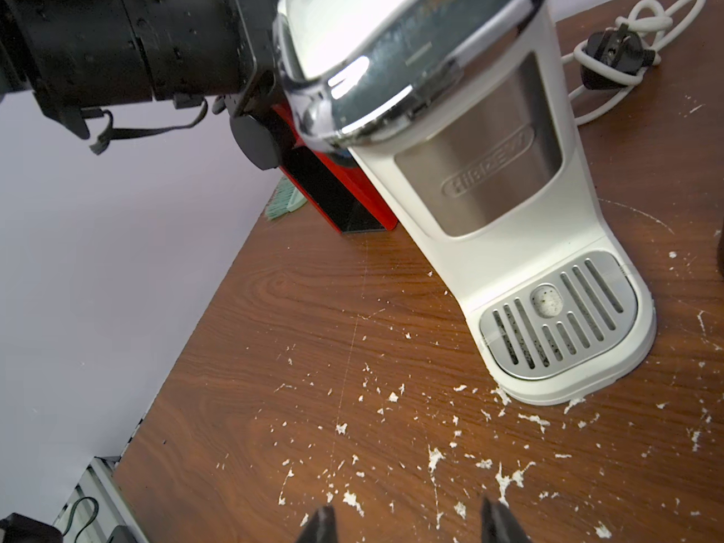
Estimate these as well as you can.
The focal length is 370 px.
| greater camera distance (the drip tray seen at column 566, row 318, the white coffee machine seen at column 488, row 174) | the drip tray |
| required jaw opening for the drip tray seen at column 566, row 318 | 6 centimetres |
